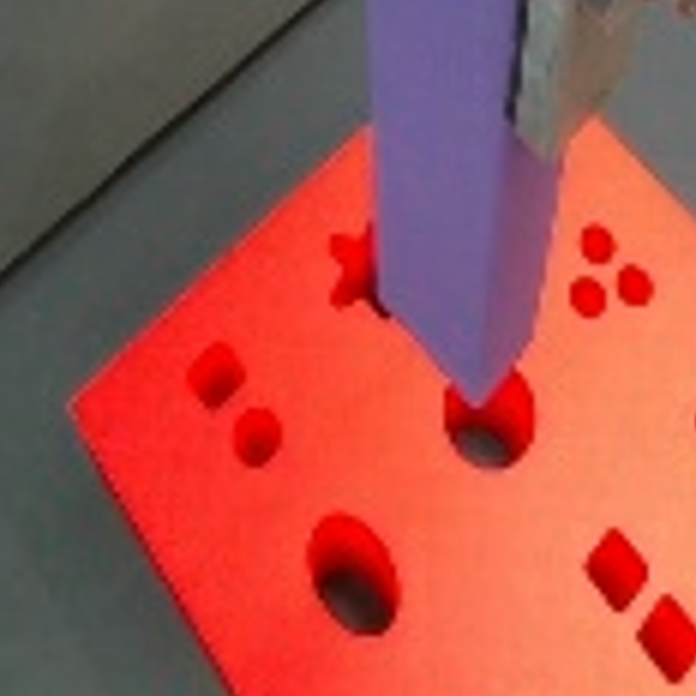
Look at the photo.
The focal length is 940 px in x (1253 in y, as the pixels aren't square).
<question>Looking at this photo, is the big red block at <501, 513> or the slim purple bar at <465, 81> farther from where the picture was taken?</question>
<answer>That would be the big red block.</answer>
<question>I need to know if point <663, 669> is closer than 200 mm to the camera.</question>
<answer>No.</answer>
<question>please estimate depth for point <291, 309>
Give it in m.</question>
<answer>Approximately 0.374 m.</answer>
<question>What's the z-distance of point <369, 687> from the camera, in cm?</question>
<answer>Estimated at 32.5 cm.</answer>
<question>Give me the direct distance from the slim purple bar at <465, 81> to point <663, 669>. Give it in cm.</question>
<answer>Straight line: 25.6 cm.</answer>
